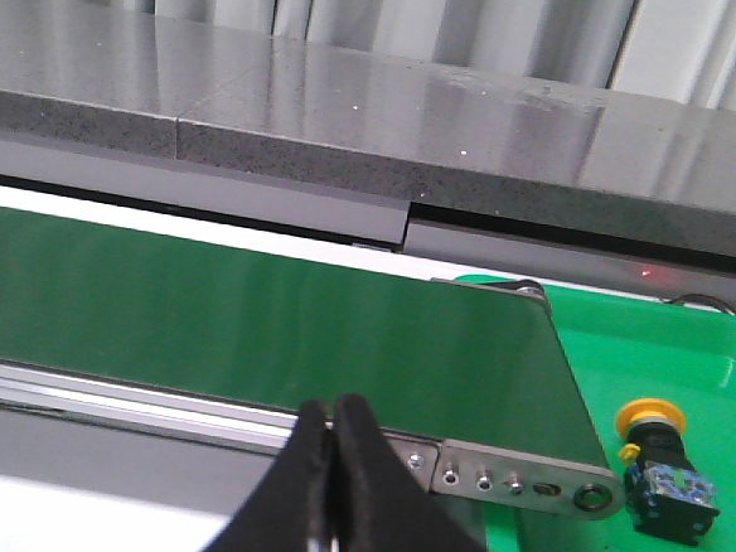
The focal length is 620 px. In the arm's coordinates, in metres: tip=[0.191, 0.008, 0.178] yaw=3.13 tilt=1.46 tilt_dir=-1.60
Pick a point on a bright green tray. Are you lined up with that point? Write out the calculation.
Bright green tray: at (635, 353)
Spot straight below the gripper: below the picture
Offset right in the picture ≈ 0.254 m
Offset up in the picture ≈ 0.323 m
Picture right, in the arm's axes = (cos(yaw), sin(yaw)) = (cos(3.13), sin(3.13)) = (-1.000, 0.012)
Picture up, in the arm's axes = (-sin(yaw), cos(yaw)) = (-0.012, -1.000)
Move = offset right × picture right + offset up × picture up = 0.254 × (-1.000, 0.012) + 0.323 × (-0.012, -1.000) = (-0.258, -0.320) m
Target = tip + move = (0.191, 0.008) + (-0.258, -0.320) = (-0.067, -0.312) m
Length of the move = √((-0.258)² + (-0.320)²) = 0.411 m
Lined up (within 0.02 m)? 0.411 ≥ 0.02, so no
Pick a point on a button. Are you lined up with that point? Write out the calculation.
Button: at (662, 475)
Spot straight below the gripper: below the picture
Offset right in the picture ≈ 0.187 m
Offset up in the picture ≈ 0.160 m
Picture right, in the arm's axes = (cos(yaw), sin(yaw)) = (cos(3.13), sin(3.13)) = (-1.000, 0.012)
Picture up, in the arm's axes = (-sin(yaw), cos(yaw)) = (-0.012, -1.000)
Move = offset right × picture right + offset up × picture up = 0.187 × (-1.000, 0.012) + 0.160 × (-0.012, -1.000) = (-0.189, -0.158) m
Target = tip + move = (0.191, 0.008) + (-0.189, -0.158) = (0.002, -0.150) m
Length of the move = √((-0.189)² + (-0.158)²) = 0.246 m
Lined up (within 0.02 m)? 0.246 ≥ 0.02, so no
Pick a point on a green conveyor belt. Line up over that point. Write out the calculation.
Green conveyor belt: at (245, 316)
Spot straight below the gripper: below the picture
Offset right in the picture ≈ -0.041 m
Offset up in the picture ≈ 0.205 m
Picture right, in the arm's axes = (cos(yaw), sin(yaw)) = (cos(3.13), sin(3.13)) = (-1.000, 0.012)
Picture up, in the arm's axes = (-sin(yaw), cos(yaw)) = (-0.012, -1.000)
Move = offset right × picture right + offset up × picture up = -0.041 × (-1.000, 0.012) + 0.205 × (-0.012, -1.000) = (0.039, -0.205) m
Target = tip + move = (0.191, 0.008) + (0.039, -0.205) = (0.230, -0.197) m
Length of the move = √(0.039² + (-0.205)²) = 0.209 m
Lined up before moving (within 0.02 m)? 0.209 ≥ 0.02, so no
